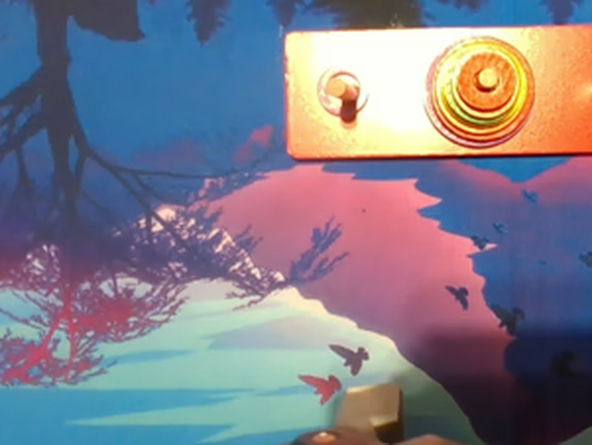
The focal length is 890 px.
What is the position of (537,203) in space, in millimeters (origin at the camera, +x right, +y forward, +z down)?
(115, 413, -9)

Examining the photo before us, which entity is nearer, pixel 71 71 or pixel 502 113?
pixel 502 113

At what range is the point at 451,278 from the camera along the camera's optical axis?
0.421 metres

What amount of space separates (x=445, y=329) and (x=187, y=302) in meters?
0.124

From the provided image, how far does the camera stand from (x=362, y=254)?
426 millimetres

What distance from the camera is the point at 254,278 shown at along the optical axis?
0.433 m

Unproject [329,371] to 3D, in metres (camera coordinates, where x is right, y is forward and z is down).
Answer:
(0.016, 0.432, 0.071)

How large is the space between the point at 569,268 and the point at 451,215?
62 mm

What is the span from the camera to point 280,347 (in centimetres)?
43.4

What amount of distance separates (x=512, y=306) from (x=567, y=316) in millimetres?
27

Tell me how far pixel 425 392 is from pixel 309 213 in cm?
10.2

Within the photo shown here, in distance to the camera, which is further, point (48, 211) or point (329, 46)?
point (48, 211)

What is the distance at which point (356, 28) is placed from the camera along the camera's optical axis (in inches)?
16.50

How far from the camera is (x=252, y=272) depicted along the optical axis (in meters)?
0.433

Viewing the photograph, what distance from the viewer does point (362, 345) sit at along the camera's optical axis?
1.407 feet

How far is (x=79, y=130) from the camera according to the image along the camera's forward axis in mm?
439

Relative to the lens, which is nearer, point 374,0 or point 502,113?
point 502,113

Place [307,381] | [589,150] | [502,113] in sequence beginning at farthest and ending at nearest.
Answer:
1. [307,381]
2. [589,150]
3. [502,113]

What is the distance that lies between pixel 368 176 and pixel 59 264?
0.502 feet

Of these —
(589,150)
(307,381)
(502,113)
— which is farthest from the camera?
(307,381)

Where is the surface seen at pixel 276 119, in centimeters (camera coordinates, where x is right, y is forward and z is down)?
(-0.9, 42.7, -4.9)

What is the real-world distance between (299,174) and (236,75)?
0.182ft

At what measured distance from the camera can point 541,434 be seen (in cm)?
42.0
